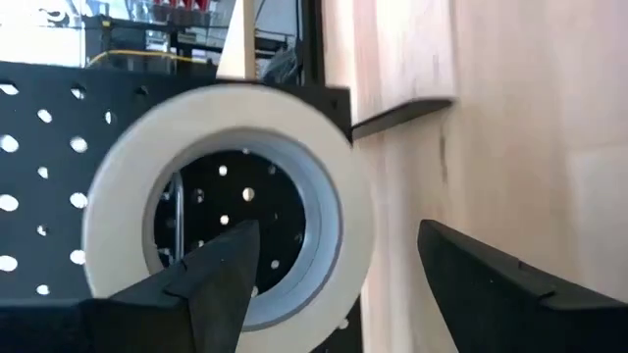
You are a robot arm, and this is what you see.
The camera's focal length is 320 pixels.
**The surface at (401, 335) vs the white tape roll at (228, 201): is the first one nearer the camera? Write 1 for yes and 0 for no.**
0

